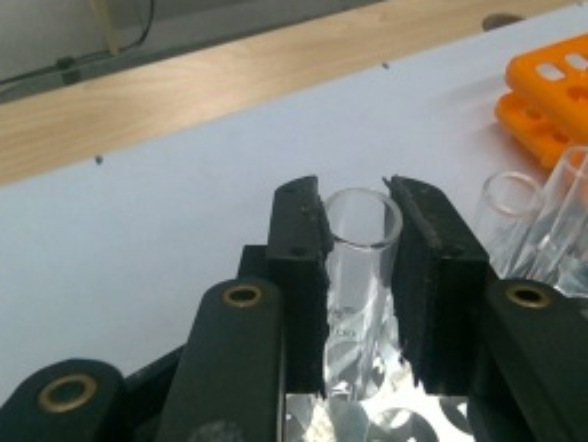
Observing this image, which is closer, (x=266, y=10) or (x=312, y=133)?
(x=312, y=133)

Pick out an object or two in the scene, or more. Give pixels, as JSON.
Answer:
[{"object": "clear glass tube", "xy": [362, 248]}]

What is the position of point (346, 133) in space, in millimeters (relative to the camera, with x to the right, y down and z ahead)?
(32, -53, 303)

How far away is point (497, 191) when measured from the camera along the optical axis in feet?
0.356

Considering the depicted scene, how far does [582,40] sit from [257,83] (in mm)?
211

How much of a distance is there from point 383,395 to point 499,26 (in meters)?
0.400

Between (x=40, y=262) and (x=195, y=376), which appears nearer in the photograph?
(x=195, y=376)

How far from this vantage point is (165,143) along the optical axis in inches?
11.63

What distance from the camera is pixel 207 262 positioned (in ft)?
0.803

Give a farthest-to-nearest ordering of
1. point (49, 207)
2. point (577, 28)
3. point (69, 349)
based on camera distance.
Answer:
point (577, 28)
point (49, 207)
point (69, 349)

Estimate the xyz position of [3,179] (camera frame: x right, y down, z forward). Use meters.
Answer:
(-0.175, -0.025, 0.301)

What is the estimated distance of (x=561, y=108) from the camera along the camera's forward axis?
250 mm

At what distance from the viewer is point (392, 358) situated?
12.2 cm

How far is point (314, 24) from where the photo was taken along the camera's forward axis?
1.364 feet

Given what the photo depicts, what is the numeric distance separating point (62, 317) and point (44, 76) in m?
1.452

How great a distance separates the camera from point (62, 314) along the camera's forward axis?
0.741 feet

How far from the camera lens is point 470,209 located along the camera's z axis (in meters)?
0.268

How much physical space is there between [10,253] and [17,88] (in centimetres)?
139.8
